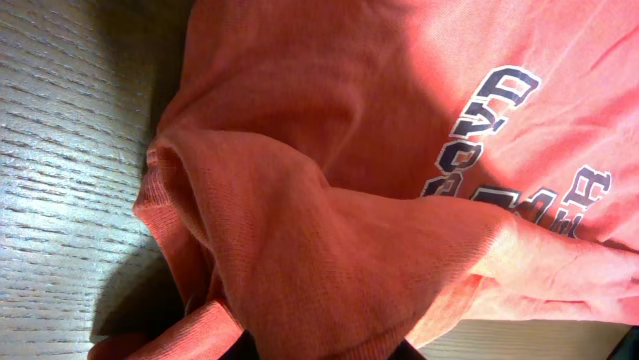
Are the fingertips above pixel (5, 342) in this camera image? yes
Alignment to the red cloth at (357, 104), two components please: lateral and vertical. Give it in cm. right by 1.6 and up by 4.1
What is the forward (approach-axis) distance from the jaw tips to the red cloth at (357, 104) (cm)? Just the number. 6.5
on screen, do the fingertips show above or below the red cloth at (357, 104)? below
